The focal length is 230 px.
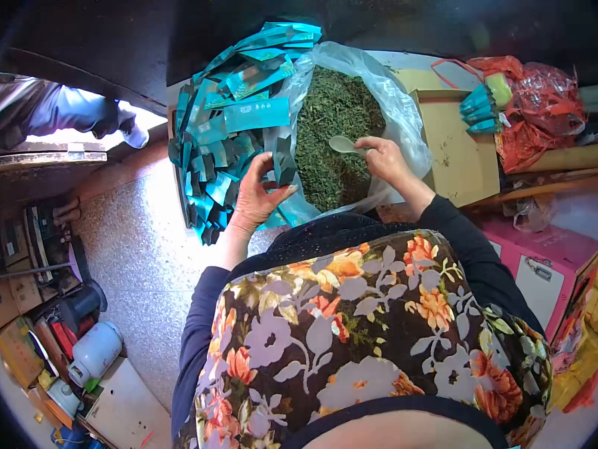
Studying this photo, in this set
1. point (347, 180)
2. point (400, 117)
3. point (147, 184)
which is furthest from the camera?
point (147, 184)

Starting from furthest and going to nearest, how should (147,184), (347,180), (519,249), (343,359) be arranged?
1. (147,184)
2. (519,249)
3. (347,180)
4. (343,359)

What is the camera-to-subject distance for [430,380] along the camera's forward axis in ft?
0.345

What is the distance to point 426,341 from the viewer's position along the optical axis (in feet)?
0.417

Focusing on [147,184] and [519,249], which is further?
[147,184]

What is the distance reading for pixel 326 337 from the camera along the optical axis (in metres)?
0.150

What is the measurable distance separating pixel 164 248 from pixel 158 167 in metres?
0.470

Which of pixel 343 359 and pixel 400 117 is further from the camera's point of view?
pixel 400 117

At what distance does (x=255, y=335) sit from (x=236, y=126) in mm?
389

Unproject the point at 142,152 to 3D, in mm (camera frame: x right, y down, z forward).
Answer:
(-919, -410, 1058)

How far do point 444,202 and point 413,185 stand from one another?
60mm

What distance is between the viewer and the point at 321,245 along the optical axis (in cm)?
21.2

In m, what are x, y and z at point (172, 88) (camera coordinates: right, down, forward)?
(-0.376, -0.394, 0.509)

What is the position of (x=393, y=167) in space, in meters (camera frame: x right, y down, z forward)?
(0.158, -0.096, 0.354)

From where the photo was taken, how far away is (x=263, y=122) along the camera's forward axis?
0.405 m

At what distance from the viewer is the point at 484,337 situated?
0.361 feet

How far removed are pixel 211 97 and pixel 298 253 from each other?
1.303 feet

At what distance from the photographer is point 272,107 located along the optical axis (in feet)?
1.274

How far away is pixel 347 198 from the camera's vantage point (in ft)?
1.774

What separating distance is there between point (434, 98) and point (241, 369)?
716 mm

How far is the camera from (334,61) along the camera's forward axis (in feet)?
1.252

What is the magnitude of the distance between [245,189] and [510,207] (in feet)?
3.868
